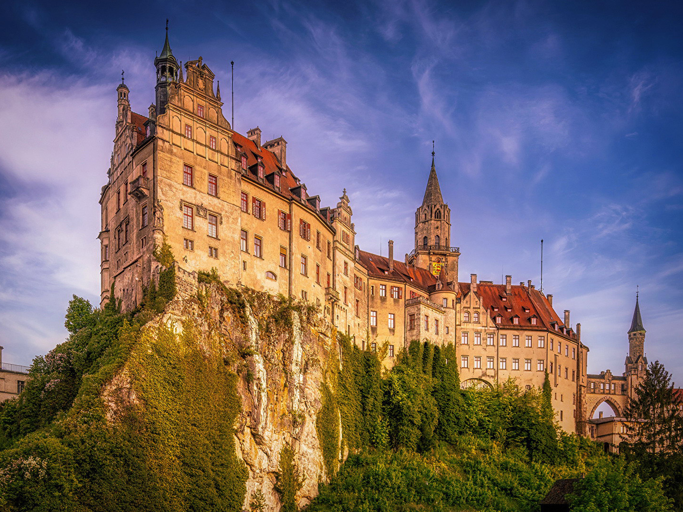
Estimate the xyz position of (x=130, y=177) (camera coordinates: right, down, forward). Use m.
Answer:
(-15.33, -5.69, 52.76)

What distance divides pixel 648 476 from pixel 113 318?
1936 inches

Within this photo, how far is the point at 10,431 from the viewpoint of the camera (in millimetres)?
50891

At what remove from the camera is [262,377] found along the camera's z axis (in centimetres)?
5079

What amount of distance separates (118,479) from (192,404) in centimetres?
636

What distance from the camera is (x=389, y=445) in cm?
6408

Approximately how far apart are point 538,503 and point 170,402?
112ft

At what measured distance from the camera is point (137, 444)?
1620 inches

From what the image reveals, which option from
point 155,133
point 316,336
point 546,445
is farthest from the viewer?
point 546,445

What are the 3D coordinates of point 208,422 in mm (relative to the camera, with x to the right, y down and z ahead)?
(-8257, 10342, 45129)

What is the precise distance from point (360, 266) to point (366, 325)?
18.9 feet

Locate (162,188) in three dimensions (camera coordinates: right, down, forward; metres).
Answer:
(-11.97, -4.48, 48.62)

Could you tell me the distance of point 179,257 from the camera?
159ft

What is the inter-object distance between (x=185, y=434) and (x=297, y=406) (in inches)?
497

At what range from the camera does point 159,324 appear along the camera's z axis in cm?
4518

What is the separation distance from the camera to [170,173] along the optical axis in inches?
1945

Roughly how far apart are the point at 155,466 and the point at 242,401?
8.36m

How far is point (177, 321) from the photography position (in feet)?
152

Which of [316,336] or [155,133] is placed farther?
[316,336]

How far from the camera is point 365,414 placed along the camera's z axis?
63539 millimetres

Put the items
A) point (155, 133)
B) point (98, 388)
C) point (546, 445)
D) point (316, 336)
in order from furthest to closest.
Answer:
point (546, 445)
point (316, 336)
point (155, 133)
point (98, 388)

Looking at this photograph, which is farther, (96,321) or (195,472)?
(96,321)

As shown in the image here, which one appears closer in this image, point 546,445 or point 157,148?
point 157,148
